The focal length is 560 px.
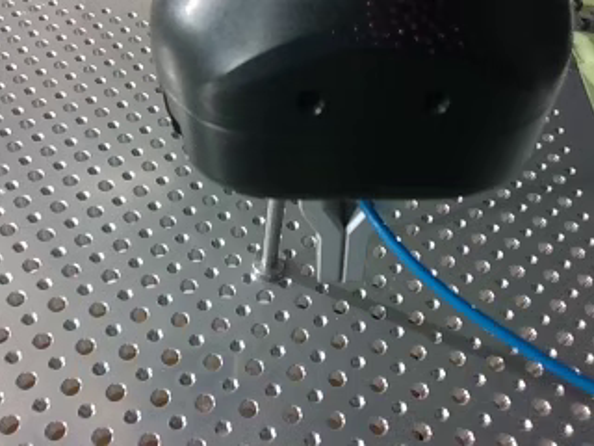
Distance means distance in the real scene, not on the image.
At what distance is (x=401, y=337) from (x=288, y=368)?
6.2cm

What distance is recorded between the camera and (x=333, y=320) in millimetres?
290

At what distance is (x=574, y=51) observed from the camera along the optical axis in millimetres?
468

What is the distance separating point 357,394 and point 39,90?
28.0 centimetres

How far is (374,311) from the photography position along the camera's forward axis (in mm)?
299

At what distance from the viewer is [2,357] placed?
260 millimetres

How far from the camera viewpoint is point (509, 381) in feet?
0.917

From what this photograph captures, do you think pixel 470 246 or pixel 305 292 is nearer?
pixel 305 292

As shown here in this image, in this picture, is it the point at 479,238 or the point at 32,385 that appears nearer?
the point at 32,385

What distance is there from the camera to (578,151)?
393 mm

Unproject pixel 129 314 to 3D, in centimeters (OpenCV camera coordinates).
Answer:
(-8.3, 4.6, 28.0)

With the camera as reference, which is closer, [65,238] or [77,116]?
[65,238]

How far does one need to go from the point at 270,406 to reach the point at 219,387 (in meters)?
0.025

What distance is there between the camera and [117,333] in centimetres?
27.3

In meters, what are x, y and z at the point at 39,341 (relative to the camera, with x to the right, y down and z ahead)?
(-0.123, 0.056, 0.270)

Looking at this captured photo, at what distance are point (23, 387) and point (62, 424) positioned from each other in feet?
0.089

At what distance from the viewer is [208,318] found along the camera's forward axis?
0.930ft
